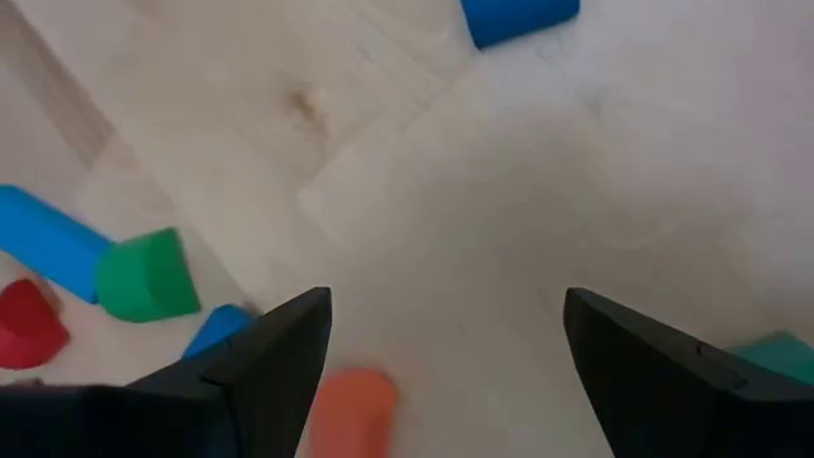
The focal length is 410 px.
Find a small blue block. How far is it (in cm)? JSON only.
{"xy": [55, 246], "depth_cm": 17.5}
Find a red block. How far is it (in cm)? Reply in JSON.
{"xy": [34, 336], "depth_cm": 19.5}
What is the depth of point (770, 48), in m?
0.101
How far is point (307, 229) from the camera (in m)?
0.151
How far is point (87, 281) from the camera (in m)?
0.172
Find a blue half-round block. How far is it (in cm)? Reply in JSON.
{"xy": [227, 319], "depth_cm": 15.5}
